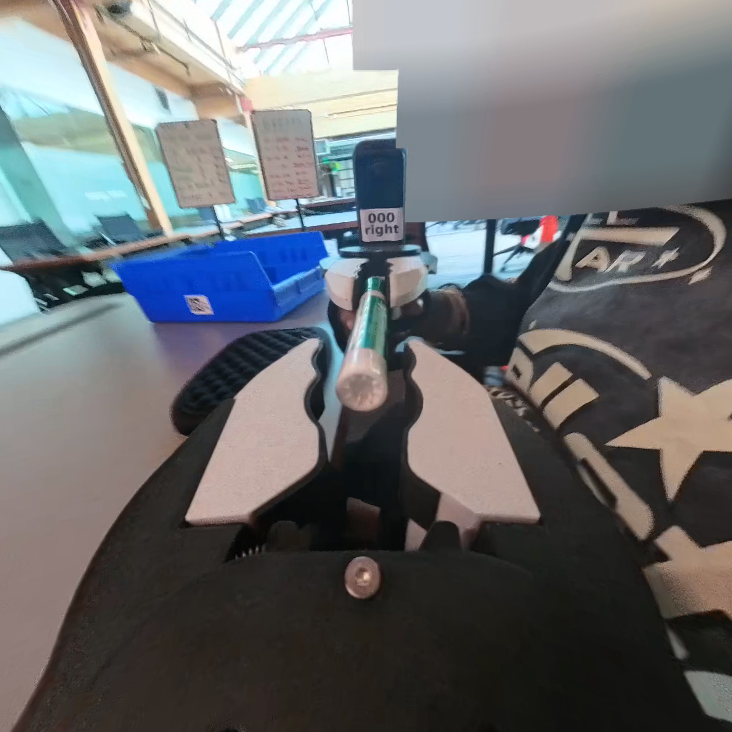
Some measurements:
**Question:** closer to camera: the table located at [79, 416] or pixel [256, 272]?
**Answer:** The nearer one is the table located at [79, 416].

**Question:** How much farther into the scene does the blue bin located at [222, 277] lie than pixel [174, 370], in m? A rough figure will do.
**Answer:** Something like 0.08 metres.

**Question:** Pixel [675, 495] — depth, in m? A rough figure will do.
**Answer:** It's about 0.11 metres away.

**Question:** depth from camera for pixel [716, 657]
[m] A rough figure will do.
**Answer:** 0.09 metres, roughly.

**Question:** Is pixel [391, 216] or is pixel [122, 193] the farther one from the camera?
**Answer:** pixel [122, 193]

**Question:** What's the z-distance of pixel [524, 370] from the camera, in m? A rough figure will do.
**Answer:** Approximately 0.22 metres.

